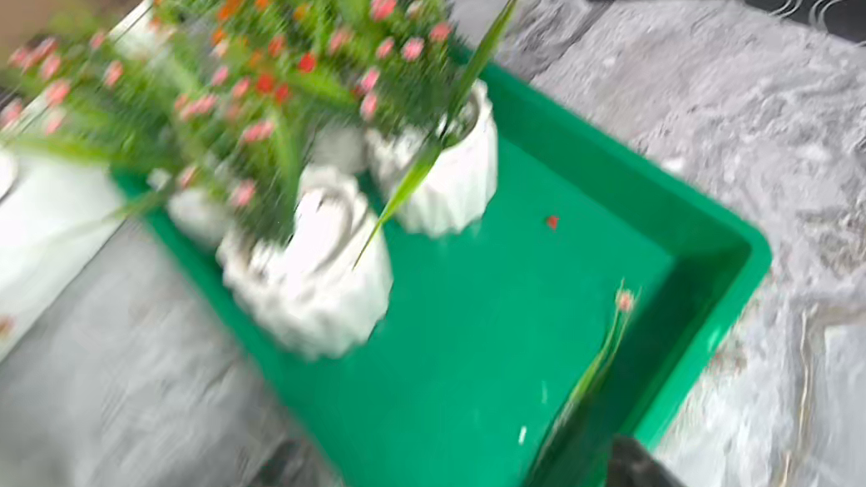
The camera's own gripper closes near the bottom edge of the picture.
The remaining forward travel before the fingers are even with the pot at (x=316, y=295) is 7 inches.
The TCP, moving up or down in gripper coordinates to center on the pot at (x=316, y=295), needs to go 5 inches down.
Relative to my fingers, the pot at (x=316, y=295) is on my left.
